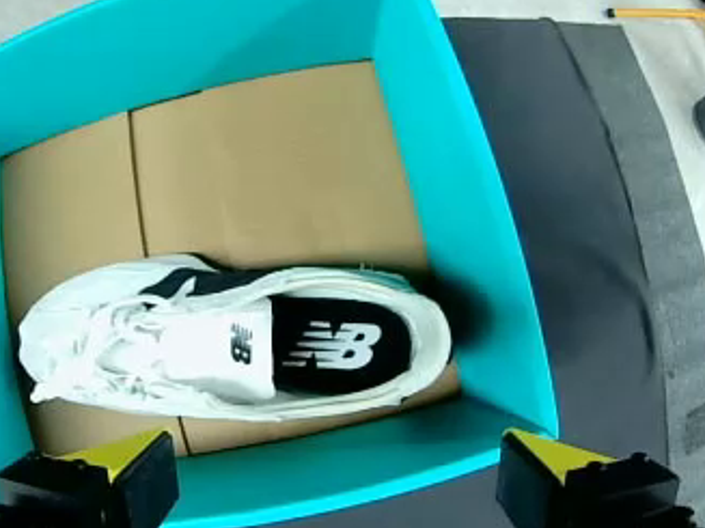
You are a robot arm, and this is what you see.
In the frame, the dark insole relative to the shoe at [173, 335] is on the right.
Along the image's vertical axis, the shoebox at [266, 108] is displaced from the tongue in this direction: up.
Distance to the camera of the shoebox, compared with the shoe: farther.
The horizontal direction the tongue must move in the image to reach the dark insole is right.
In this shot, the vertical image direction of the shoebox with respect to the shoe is up.
